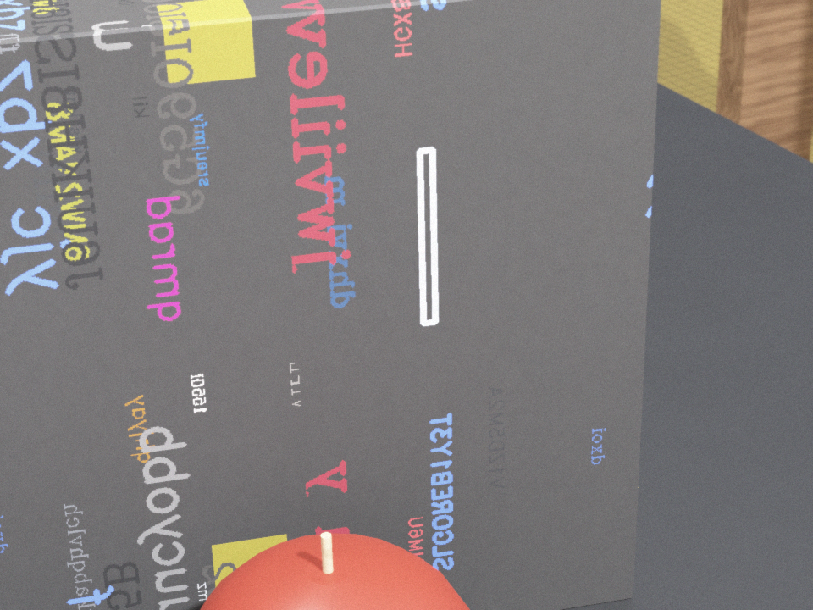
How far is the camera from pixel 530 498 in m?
0.482

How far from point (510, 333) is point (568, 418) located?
1.34 inches

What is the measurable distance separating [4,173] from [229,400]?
8.5cm

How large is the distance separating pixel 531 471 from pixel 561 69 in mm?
118

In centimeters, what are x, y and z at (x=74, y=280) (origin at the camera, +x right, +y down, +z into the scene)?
(-8.2, -0.6, 42.0)

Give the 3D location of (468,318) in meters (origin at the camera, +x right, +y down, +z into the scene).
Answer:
(0.016, 0.003, 0.450)

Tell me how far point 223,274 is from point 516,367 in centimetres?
8.6

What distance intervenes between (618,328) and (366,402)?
71mm

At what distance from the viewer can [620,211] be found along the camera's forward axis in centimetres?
44.6

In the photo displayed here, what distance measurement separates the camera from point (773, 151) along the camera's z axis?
31.81 inches

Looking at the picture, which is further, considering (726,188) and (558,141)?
(726,188)

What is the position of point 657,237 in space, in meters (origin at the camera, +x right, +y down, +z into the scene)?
(0.107, -0.029, 0.727)

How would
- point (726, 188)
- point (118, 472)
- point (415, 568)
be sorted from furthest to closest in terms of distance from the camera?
point (726, 188) → point (118, 472) → point (415, 568)

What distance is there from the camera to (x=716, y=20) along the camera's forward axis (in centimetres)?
386.3

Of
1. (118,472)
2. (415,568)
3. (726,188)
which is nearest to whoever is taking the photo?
(415,568)

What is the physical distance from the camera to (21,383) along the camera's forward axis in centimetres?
42.9

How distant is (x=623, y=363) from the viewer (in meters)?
0.468

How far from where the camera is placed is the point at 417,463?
1.534 feet

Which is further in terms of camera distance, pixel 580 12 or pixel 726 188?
pixel 726 188

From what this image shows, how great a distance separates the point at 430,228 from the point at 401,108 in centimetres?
3.4

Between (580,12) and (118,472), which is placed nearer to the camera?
(580,12)

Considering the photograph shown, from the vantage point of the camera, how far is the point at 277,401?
0.449 metres

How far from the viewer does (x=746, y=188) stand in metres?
0.770
